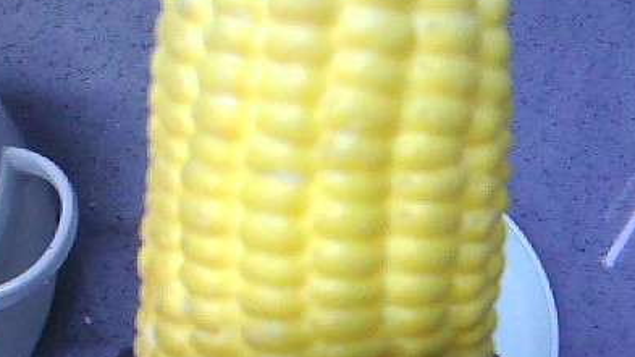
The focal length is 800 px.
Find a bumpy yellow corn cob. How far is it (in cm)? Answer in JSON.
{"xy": [322, 230], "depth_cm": 8.4}
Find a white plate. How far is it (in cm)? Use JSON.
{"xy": [527, 310], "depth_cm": 40.9}
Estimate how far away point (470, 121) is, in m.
0.087
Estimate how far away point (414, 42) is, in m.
0.083
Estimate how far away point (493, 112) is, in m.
0.088
